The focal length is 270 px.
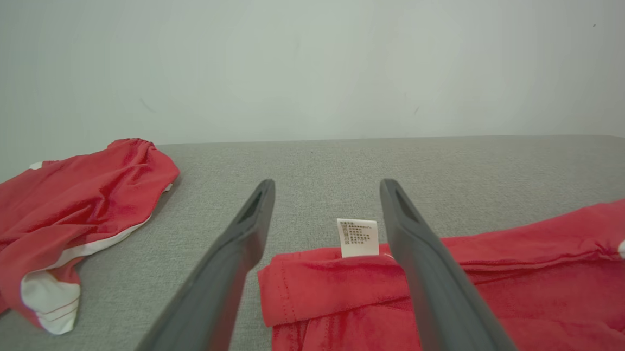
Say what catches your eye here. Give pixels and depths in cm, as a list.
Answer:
- white label (358, 236): 17.5 cm
- red hem (313, 293): 16.9 cm

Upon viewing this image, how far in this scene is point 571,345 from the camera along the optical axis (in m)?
0.143

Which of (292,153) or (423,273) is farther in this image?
(292,153)

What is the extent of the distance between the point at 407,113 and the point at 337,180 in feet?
1.112

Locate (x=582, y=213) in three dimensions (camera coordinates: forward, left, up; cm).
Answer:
(21.7, -23.7, -3.4)

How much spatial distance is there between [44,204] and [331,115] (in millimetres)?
447

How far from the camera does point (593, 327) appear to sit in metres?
0.148

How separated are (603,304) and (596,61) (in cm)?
65.3

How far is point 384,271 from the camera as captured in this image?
0.597 ft

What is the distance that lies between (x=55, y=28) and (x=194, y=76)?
0.801 feet

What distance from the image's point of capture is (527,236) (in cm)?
20.4

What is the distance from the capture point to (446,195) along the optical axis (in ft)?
0.902

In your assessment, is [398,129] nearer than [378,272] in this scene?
No

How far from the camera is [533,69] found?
0.523 metres

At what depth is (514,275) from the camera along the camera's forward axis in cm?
18.6

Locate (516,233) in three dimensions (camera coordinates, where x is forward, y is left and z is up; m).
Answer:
(0.208, -0.165, -0.047)

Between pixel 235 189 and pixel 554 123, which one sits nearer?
pixel 235 189

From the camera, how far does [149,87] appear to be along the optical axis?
50.2 centimetres
